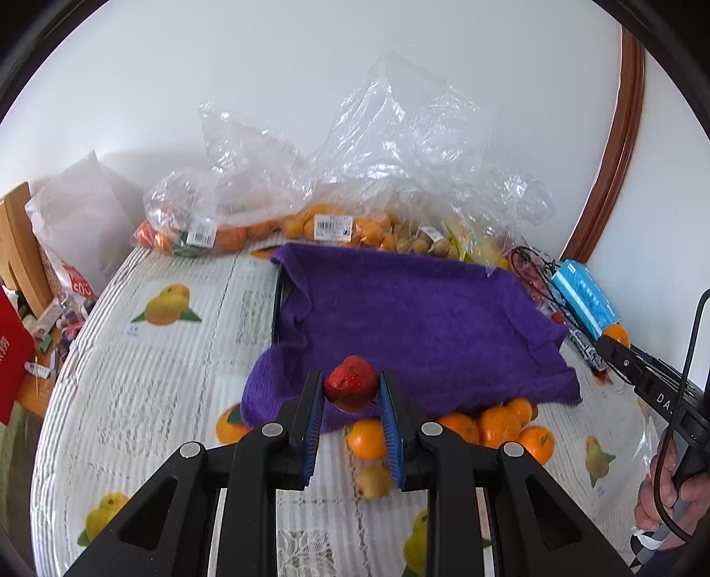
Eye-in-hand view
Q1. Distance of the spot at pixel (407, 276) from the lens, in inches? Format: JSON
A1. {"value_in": 14.1}

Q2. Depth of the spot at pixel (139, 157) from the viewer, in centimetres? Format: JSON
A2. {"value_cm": 33.6}

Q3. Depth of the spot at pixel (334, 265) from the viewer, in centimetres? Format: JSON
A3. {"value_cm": 33.2}

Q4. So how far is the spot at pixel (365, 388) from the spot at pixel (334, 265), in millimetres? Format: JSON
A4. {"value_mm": 241}

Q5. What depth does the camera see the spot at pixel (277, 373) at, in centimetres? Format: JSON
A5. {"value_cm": 18.9}

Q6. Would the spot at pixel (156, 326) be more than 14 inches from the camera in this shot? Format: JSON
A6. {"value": false}

